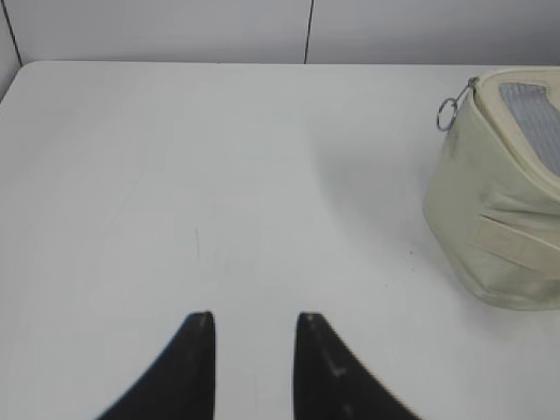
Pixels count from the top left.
* **lateral move to align with the bag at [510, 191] (m):** right 0.182
* **forward distance from fingertips along the approach axis to the bag (m):** 0.250
